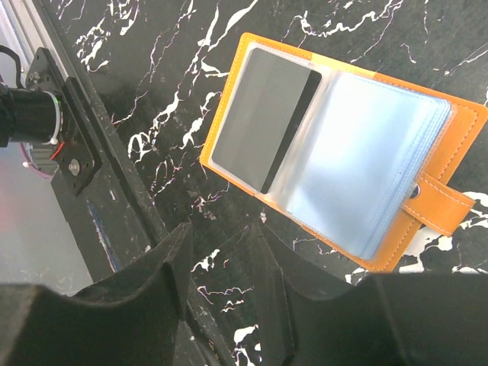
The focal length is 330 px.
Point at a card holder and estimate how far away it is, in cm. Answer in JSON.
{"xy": [333, 136], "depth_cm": 19.2}
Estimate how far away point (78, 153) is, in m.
0.388
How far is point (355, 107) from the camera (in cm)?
18.3
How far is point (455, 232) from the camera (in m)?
0.171
